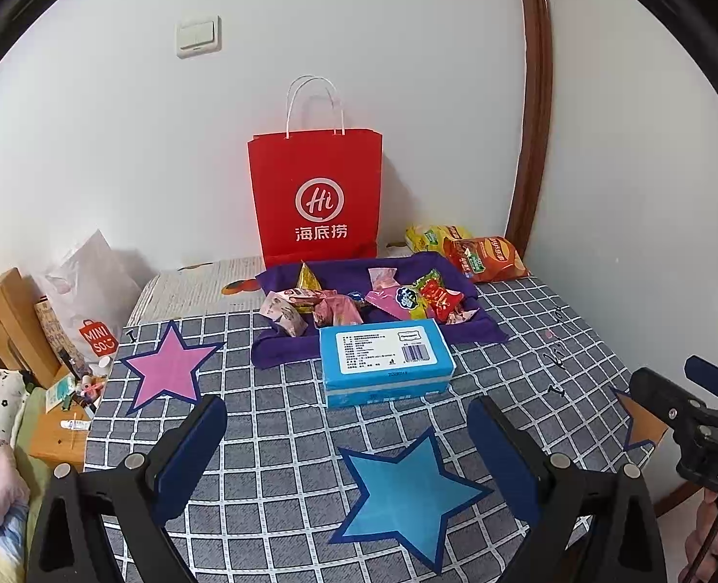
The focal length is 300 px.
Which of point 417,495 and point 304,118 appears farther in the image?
point 304,118

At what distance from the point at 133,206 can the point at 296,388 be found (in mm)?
534

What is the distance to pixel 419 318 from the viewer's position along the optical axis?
425mm

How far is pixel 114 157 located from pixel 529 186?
3.359 ft

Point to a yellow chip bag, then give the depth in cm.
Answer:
(430, 237), 63.0 cm

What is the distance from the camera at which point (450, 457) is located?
0.281 meters

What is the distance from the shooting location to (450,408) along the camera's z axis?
0.341 meters

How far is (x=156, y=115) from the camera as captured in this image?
41.2cm

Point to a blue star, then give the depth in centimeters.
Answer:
[408,493], 24.8 centimeters

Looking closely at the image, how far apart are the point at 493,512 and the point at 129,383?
1.677ft

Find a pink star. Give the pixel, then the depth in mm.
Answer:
[168, 367], 369 mm

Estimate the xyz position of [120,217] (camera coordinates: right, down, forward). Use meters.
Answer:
(-0.526, -0.178, 0.493)

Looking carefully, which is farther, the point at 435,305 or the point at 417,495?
the point at 435,305

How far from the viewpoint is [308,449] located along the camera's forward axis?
29.1 cm

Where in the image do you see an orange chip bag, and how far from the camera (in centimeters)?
[490, 259], 57.9 centimeters

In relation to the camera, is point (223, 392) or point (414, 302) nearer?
point (223, 392)

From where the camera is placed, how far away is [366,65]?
48.1cm

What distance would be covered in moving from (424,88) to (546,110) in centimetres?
35.3

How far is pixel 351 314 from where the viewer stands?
41.7 centimetres

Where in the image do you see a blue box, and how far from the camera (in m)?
(384,360), 0.333 m

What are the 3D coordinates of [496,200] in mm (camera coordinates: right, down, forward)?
(385, -261, 749)

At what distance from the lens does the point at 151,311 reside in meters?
0.472

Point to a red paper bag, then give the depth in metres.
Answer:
(316, 196), 0.494 metres
